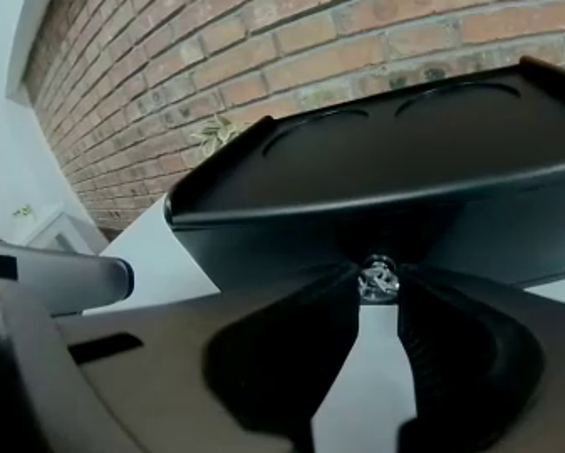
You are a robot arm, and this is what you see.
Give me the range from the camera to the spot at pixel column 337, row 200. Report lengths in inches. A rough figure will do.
4in.

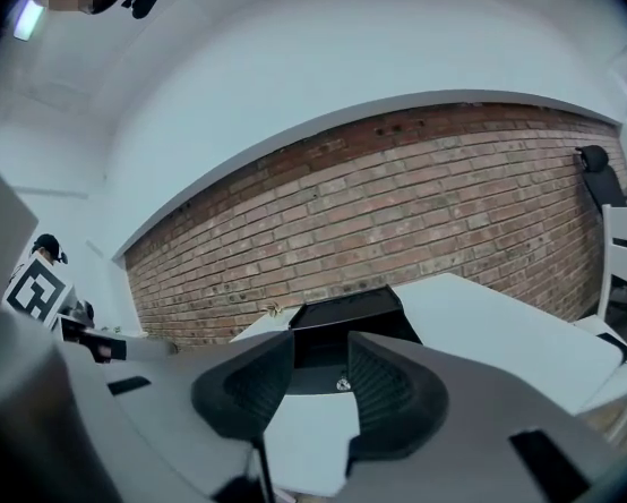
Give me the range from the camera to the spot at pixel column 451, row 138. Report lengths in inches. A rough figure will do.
20in.

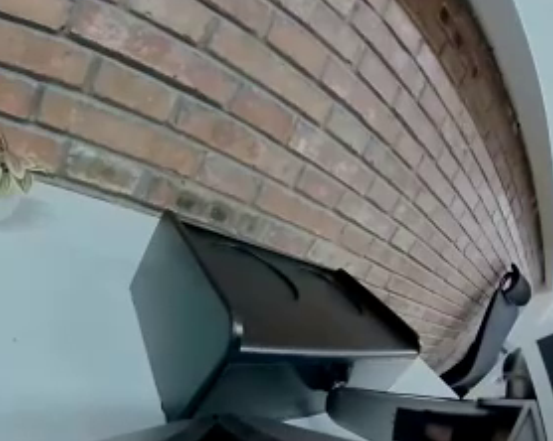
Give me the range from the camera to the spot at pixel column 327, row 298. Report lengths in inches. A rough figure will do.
11in.

